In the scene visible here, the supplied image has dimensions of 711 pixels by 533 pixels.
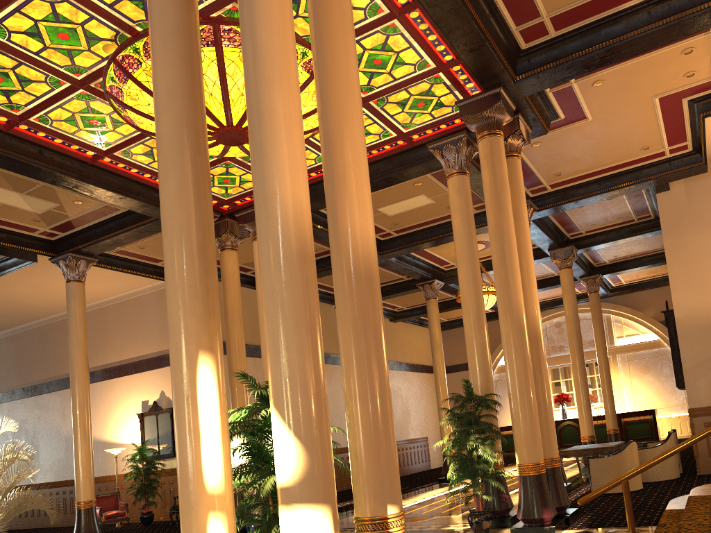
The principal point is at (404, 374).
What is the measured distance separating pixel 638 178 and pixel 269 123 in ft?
33.5

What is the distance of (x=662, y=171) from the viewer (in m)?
11.8

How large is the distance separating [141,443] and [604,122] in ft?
43.7

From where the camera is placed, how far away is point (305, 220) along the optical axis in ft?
12.3

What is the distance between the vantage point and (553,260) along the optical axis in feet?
52.5

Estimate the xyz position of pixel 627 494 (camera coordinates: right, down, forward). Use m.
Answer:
(2.04, 1.09, 5.45)

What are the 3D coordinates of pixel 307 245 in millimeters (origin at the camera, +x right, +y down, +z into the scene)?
(-599, -796, 3730)

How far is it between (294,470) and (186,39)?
3.15 m

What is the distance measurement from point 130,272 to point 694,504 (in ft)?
41.3

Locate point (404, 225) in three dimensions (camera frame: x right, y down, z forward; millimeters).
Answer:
(-15, -3376, 13756)

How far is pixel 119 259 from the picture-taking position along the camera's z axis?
13.6 m

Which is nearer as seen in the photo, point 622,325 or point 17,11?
point 17,11

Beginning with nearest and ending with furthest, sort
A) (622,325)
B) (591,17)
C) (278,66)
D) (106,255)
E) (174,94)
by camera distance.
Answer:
(278,66) < (174,94) < (591,17) < (106,255) < (622,325)

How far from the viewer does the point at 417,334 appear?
25362mm

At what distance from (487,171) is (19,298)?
14018 millimetres

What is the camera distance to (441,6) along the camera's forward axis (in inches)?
251

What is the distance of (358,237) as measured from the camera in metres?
4.41

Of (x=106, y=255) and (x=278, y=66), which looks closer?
(x=278, y=66)

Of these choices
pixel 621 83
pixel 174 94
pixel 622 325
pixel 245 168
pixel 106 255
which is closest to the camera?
pixel 174 94

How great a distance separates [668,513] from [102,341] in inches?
619

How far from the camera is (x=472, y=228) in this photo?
9212 mm

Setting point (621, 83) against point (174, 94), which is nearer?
point (174, 94)

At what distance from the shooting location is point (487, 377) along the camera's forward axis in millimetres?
8952
